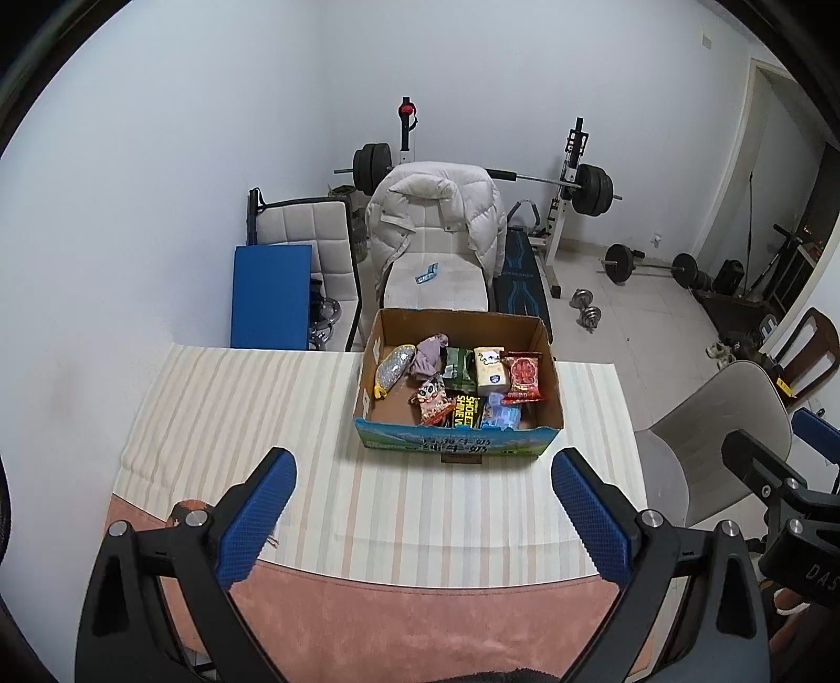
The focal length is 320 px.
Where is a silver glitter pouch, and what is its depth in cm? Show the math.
Location: (394, 368)
Edge pixels: (373, 389), (412, 344)
Apparent span = sqrt((412 - 373)^2 + (389 - 344)^2) = 60 px
True span: about 11.5 cm
Depth = focal length * true span / apparent span = 320 * 11.5 / 60 = 61.3 cm
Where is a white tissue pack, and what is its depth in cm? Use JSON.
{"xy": [491, 370], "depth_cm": 58.1}
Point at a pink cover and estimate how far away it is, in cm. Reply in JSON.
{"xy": [420, 619], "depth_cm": 35.6}
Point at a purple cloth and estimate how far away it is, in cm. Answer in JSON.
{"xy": [428, 354], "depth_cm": 60.9}
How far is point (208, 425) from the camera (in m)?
0.547
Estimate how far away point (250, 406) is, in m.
0.582
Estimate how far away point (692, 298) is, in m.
1.881
